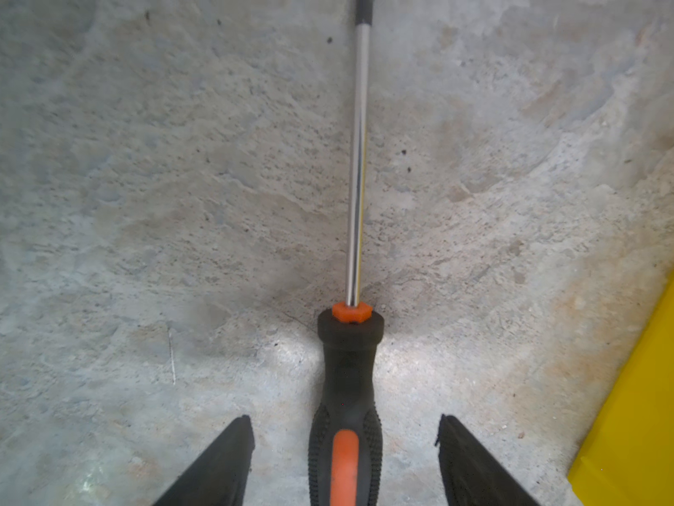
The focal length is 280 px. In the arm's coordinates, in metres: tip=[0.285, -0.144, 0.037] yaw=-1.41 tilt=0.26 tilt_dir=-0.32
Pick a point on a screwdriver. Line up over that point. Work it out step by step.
Screwdriver: at (346, 427)
Where the gripper would land: (344, 397)
Offset right in the image ≈ 0.000 m
Offset up in the image ≈ -0.010 m
Image right, in the arm's axes = (cos(yaw), sin(yaw)) = (cos(-1.41), sin(-1.41)) = (0.160, -0.987)
Image up, in the arm's axes = (-sin(yaw), cos(yaw)) = (0.987, 0.160)
Move = offset right × image right + offset up × image up = 0.000 × (0.160, -0.987) + (-0.010) × (0.987, 0.160) = (-0.010, -0.002) m
Target = tip + move = (0.285, -0.144) + (-0.010, -0.002) = (0.275, -0.146) m
Length of the move = √((-0.010)² + (-0.002)²) = 0.010 m
Lined up to begin with (within 0.02 m)? 0.010 < 0.02, so yes
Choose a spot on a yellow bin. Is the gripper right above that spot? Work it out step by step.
Yellow bin: at (672, 447)
Where the gripper would land: (344, 397)
Offset right in the image ≈ 0.130 m
Offset up in the image ≈ -0.022 m
Image right, in the arm's axes = (cos(yaw), sin(yaw)) = (cos(-1.41), sin(-1.41)) = (0.160, -0.987)
Image up, in the arm's axes = (-sin(yaw), cos(yaw)) = (0.987, 0.160)
Move = offset right × image right + offset up × image up = 0.130 × (0.160, -0.987) + (-0.022) × (0.987, 0.160) = (-0.001, -0.132) m
Target = tip + move = (0.285, -0.144) + (-0.001, -0.132) = (0.284, -0.276) m
Length of the move = √((-0.001)² + (-0.132)²) = 0.132 m
Lined up (within 0.02 m)? 0.132 ≥ 0.02, so no
